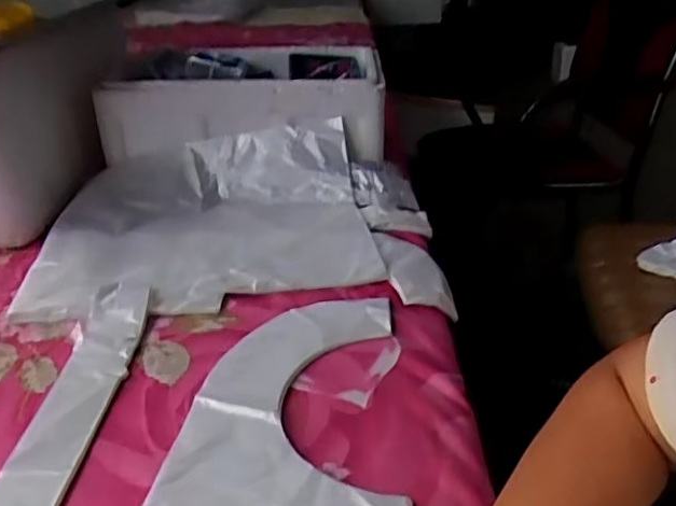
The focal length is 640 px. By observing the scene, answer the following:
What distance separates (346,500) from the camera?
45.0 cm

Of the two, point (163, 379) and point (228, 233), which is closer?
point (163, 379)

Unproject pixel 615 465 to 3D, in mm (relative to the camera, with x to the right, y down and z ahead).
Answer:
(150, 116, 349)

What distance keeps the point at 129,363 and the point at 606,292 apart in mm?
756

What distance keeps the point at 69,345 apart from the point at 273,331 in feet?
0.622

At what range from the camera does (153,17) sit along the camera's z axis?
2211mm

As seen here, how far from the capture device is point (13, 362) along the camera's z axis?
59.4 cm

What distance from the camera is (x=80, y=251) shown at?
73.0cm

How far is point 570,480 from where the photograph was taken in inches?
13.55

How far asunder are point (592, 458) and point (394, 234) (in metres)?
0.472

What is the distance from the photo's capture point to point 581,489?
341mm

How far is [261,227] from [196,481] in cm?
36.7

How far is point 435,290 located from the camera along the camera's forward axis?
2.283 feet

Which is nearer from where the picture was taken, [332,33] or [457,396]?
[457,396]

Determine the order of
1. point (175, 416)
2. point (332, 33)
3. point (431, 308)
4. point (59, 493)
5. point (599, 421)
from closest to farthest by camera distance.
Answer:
point (599, 421) < point (59, 493) < point (175, 416) < point (431, 308) < point (332, 33)

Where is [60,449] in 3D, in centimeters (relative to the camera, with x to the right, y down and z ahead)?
(-21.6, 15.3, 49.8)

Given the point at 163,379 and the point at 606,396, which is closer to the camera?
the point at 606,396

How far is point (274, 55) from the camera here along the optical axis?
3.769 ft

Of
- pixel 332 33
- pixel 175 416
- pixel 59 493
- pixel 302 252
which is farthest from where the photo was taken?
pixel 332 33

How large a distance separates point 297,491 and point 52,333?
1.065 ft

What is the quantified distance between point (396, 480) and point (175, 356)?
0.808ft

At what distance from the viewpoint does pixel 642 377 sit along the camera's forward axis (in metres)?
0.362

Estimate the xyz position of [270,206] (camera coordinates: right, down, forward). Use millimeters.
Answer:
(-89, -62, 839)
